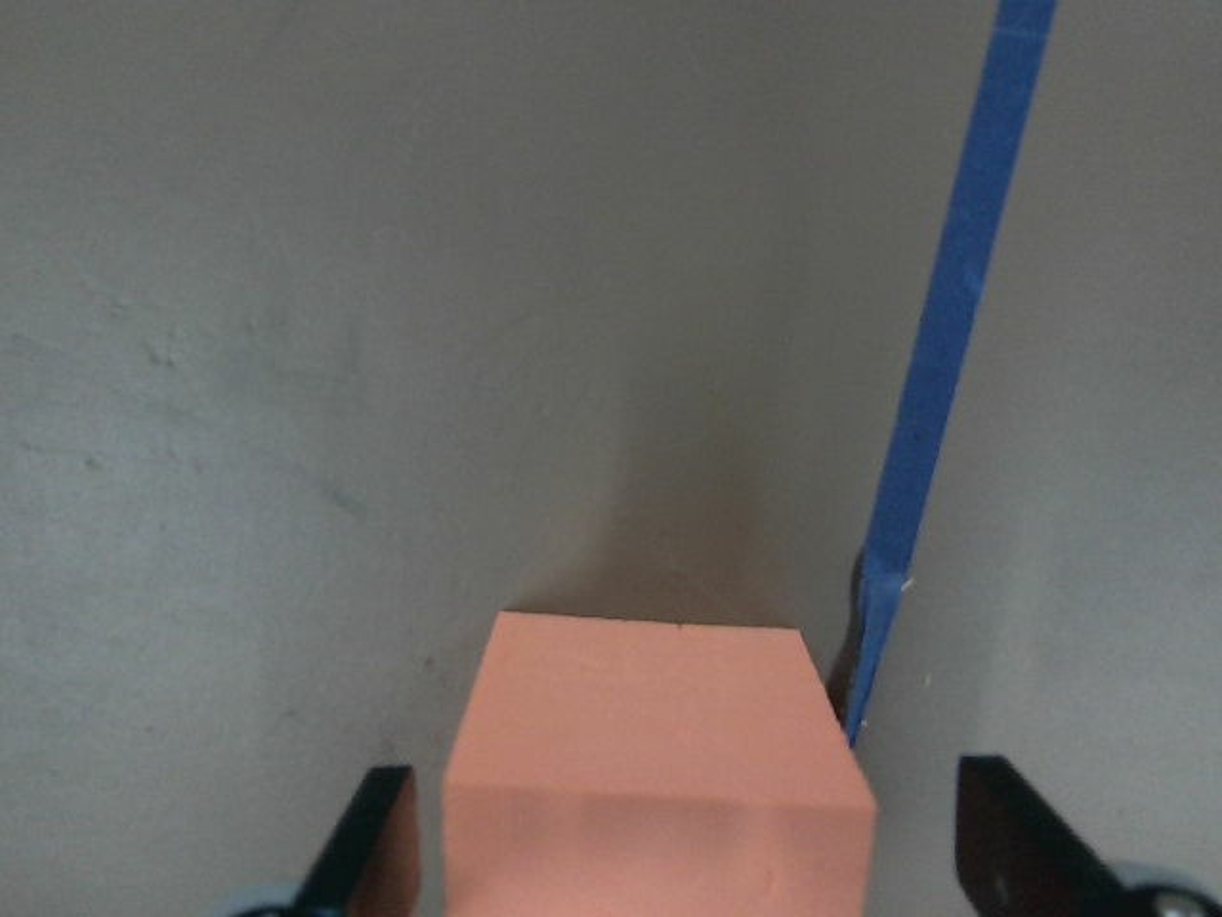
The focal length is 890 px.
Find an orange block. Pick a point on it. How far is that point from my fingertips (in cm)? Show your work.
Where the fingertips would meet: pixel (680, 778), depth ≈ 16.0 cm
Orange block: pixel (646, 768), depth ≈ 12.9 cm
Forward = object depth - fingertip depth = 12.9 - 16.0 = -3.1 cm
Right of the fingertips ≈ -0.7 cm
Down from the fingertips ≈ -1.3 cm
Total distance = √(forward² + right² + down²) = √((-3.1)² + (-0.7)² + (-1.3)²) = 3.4 cm
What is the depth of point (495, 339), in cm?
16.8
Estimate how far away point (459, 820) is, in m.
0.12
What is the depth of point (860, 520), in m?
0.18
